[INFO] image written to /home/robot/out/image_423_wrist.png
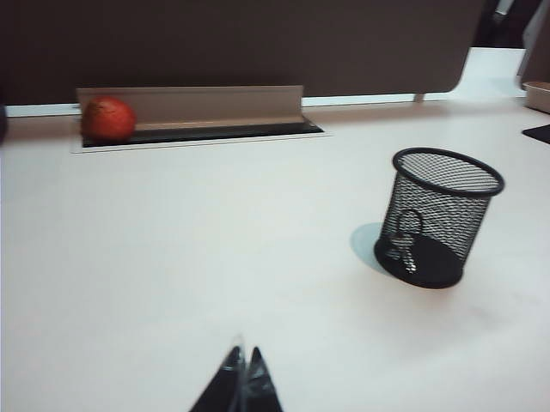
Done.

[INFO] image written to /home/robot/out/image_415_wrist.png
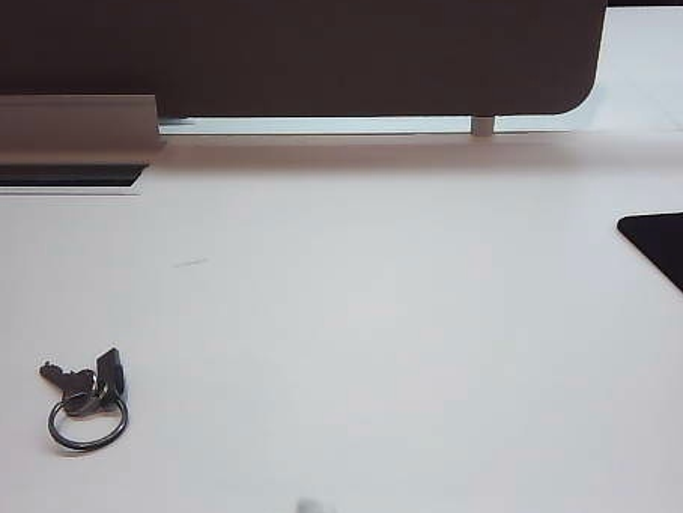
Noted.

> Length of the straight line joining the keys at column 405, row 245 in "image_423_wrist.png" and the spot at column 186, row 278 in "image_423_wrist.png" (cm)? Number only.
19.1
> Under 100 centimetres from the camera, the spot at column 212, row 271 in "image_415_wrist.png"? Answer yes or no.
Yes.
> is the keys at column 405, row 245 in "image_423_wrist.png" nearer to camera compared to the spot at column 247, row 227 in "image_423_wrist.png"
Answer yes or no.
Yes.
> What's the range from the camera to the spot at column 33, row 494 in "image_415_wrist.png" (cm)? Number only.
29.5
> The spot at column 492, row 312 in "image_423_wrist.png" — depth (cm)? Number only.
32.5
